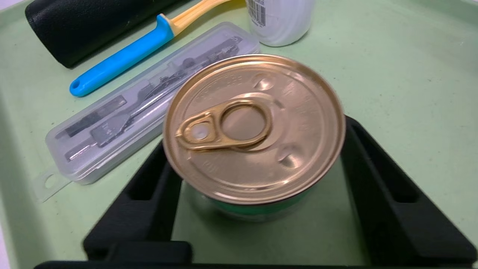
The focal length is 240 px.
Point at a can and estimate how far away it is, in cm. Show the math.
Location: (254, 130)
Edges: (191, 77), (317, 181)
Span in pixels = √((317 - 191)² + (181 - 77)²) = 163 px
Physical span ≈ 6.6 cm
Depth = focal length · physical span / span in pixels = 240 · 6.6 / 163 = 9.7 cm
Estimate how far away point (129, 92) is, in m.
0.15
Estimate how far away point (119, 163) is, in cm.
12.9
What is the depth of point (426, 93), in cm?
13.5
